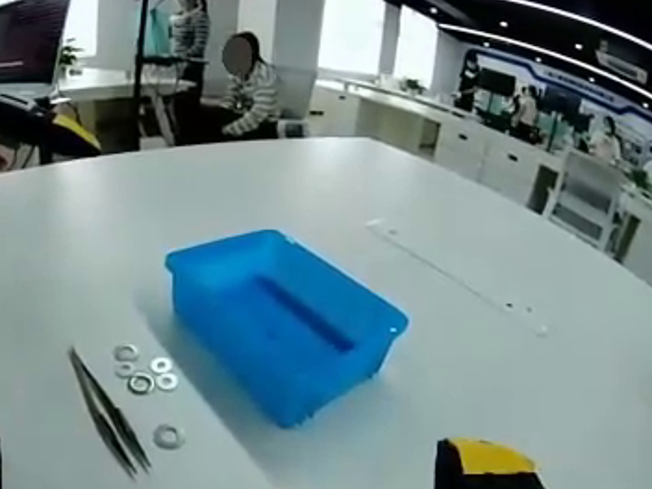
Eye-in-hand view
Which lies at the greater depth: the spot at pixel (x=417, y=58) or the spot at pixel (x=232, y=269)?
The spot at pixel (x=417, y=58)
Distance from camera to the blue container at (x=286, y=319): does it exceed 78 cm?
No
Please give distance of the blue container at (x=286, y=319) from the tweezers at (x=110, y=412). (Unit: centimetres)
17.2 cm
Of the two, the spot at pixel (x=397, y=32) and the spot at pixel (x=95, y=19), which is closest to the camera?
The spot at pixel (x=95, y=19)
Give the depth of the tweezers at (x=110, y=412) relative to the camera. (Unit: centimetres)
20.8 cm
